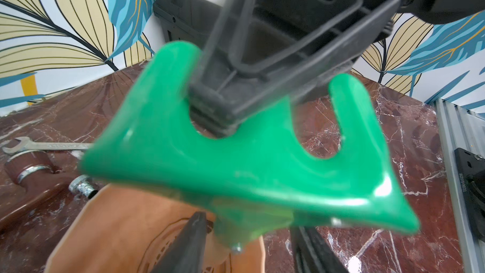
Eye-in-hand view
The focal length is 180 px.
From the viewpoint of this photo, the silver wrench @ (47, 145) is 28 centimetres away.
Measured left/right from the fingertips, the silver wrench @ (47, 145) sits 31 centimetres to the left.
